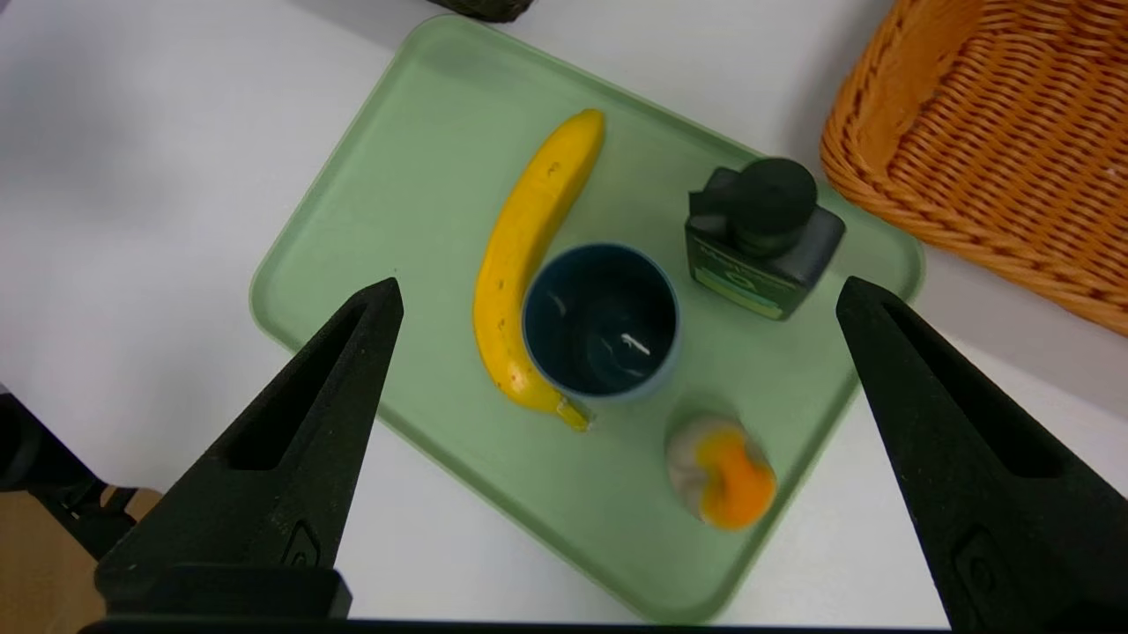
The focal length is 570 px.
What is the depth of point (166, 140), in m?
0.467
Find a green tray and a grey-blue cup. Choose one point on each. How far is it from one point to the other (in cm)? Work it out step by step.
Green tray: pixel (471, 98), depth: about 41.0 cm
Grey-blue cup: pixel (601, 315), depth: about 33.8 cm
Gap in the image plane: about 18.0 cm
Depth gap = 41.0 - 33.8 = 7.2 cm
Total distance = sqrt(gap in the image plane^2 + depth gap^2) = sqrt(18.0^2 + 7.2^2) = 19.4 cm
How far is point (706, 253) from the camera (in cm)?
27.1
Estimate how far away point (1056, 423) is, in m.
0.301
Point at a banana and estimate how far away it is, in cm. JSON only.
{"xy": [553, 179], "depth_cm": 34.4}
